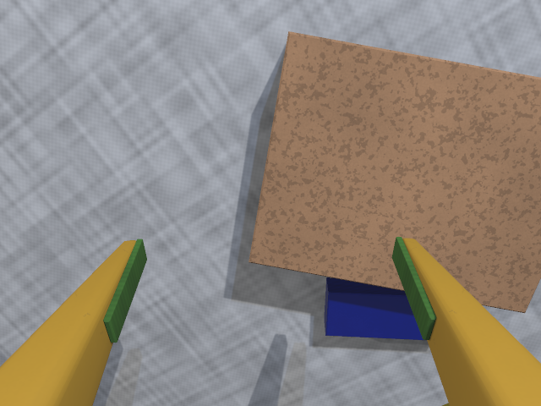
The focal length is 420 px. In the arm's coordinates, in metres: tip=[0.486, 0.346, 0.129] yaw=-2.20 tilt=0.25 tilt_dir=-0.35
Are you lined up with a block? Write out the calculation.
Block: at (368, 311)
Going straight down, the gripper lands at: (276, 199)
Offset right in the image ≈ 0.047 m
Offset up in the image ≈ -0.068 m
Image right, in the arm's axes = (cos(yaw), sin(yaw)) = (cos(-2.20), sin(-2.20)) = (-0.589, -0.808)
Image up, in the arm's axes = (-sin(yaw), cos(yaw)) = (0.808, -0.589)
Move = offset right × image right + offset up × image up = 0.047 × (-0.589, -0.808) + (-0.068) × (0.808, -0.589) = (-0.083, 0.002) m
Goal = tip + move = (0.486, 0.346) + (-0.083, 0.002) = (0.403, 0.348) m
Length of the move = √((-0.083)² + 0.002²) = 0.083 m
Lined up (within 0.02 m)? 0.083 ≥ 0.02, so no
